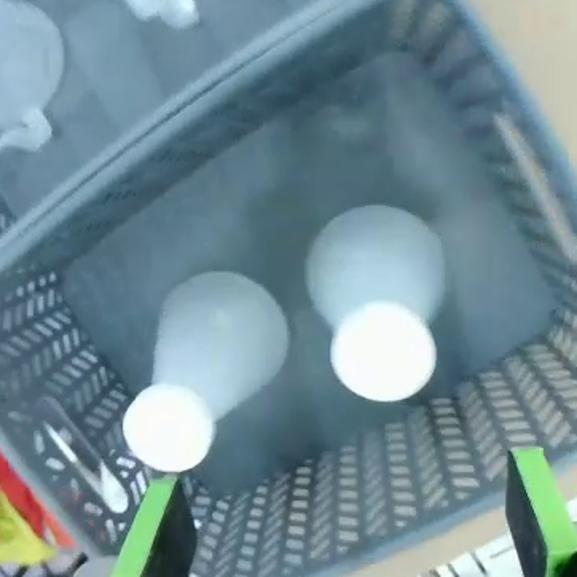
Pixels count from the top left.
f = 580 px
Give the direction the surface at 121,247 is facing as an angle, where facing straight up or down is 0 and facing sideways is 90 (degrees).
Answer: 1 degree
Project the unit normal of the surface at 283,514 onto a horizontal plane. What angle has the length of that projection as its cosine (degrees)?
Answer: 1 degree
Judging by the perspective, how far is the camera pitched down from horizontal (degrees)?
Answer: 74 degrees
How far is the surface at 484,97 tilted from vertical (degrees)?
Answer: 3 degrees
